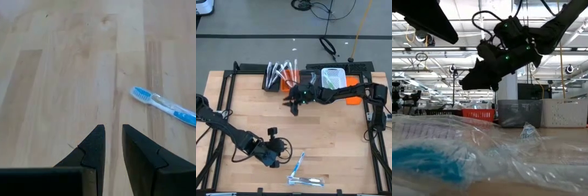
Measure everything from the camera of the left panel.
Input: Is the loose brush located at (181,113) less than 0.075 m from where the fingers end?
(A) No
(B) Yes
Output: (A)
